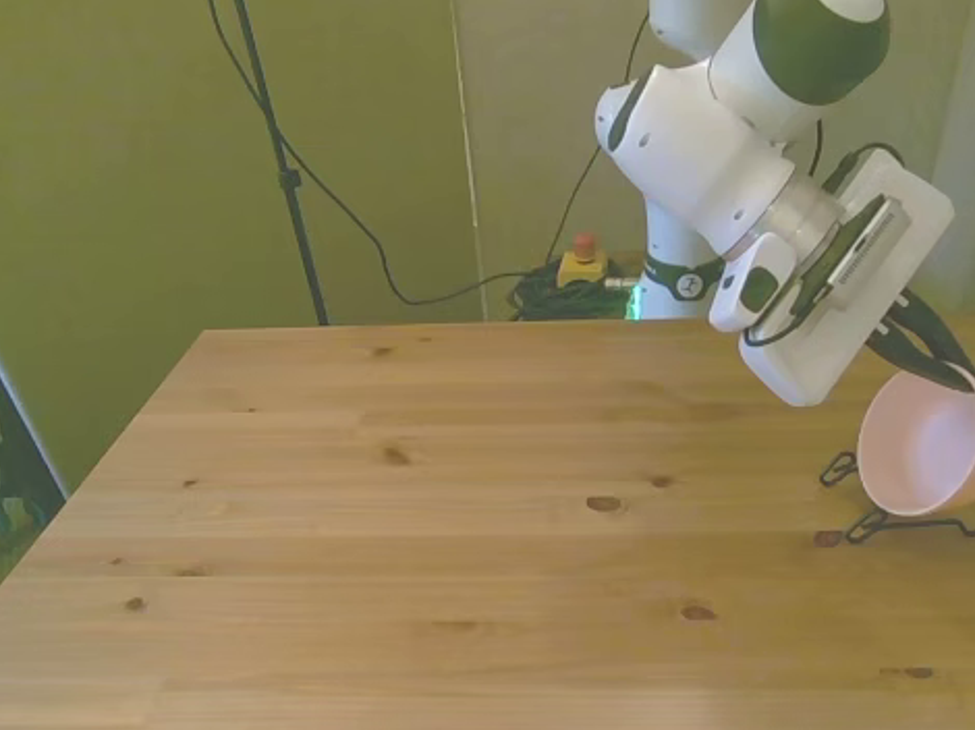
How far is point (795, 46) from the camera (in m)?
0.547
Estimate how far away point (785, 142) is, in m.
0.634
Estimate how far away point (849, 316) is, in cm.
61.5
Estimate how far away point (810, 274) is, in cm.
60.7
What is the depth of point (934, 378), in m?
0.640
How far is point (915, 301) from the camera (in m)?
0.628
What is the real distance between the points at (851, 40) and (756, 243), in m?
0.145
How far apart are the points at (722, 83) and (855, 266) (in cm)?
16.9
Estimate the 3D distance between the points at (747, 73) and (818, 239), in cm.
12.9
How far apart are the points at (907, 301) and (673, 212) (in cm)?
19.3
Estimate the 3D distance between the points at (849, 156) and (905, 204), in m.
0.056
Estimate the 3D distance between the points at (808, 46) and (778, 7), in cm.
3.3
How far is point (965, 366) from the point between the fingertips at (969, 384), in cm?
2.1
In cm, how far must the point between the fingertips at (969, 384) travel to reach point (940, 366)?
3.5
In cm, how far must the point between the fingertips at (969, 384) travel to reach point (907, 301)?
8.5
